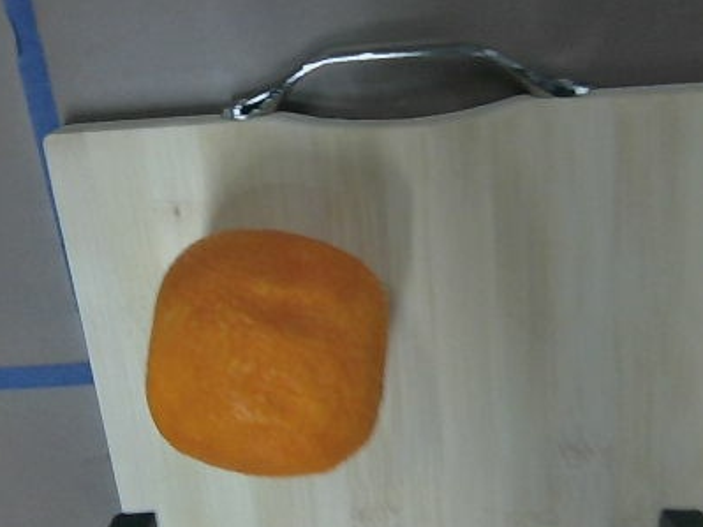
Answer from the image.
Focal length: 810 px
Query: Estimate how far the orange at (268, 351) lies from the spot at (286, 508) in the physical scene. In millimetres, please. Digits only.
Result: 121
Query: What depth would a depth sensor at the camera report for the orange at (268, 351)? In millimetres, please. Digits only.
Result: 214
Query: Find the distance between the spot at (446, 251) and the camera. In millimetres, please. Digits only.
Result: 267
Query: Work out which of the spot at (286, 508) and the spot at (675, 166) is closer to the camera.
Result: spot at (675, 166)
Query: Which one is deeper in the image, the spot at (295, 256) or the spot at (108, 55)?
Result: spot at (108, 55)
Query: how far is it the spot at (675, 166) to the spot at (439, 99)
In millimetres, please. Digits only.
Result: 75
